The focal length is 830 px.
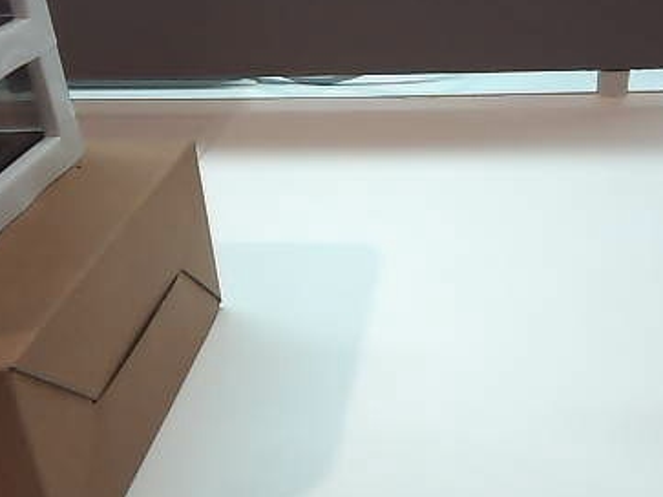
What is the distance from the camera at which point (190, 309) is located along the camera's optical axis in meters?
0.386

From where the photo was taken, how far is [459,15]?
0.639m

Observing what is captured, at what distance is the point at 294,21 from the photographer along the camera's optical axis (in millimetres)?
663

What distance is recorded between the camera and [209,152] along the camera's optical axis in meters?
0.615

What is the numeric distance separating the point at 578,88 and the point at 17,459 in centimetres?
56.0

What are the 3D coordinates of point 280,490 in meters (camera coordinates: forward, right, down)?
(0.316, -0.019, 0.092)

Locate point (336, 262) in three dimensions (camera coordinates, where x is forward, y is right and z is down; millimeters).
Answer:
(463, 3, 8)

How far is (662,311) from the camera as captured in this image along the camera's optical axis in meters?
0.401

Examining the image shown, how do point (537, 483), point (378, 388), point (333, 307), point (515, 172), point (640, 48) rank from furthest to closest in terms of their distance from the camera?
point (640, 48) → point (515, 172) → point (333, 307) → point (378, 388) → point (537, 483)

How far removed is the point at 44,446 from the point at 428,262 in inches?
9.77

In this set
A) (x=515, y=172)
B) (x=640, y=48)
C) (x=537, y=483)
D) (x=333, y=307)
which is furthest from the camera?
(x=640, y=48)

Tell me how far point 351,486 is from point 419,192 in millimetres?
256

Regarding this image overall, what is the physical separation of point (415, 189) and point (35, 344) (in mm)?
327

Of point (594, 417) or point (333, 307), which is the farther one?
point (333, 307)

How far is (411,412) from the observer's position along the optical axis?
0.350m

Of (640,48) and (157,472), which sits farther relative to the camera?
(640,48)

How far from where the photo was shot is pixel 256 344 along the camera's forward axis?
0.400m

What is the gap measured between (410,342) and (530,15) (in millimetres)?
344

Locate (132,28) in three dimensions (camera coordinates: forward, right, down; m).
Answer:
(0.685, -0.163, -0.180)

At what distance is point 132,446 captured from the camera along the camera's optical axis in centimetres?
32.5

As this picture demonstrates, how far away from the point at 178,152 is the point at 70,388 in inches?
5.32

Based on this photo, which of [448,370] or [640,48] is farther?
[640,48]

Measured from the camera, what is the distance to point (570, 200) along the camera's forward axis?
1.677 ft
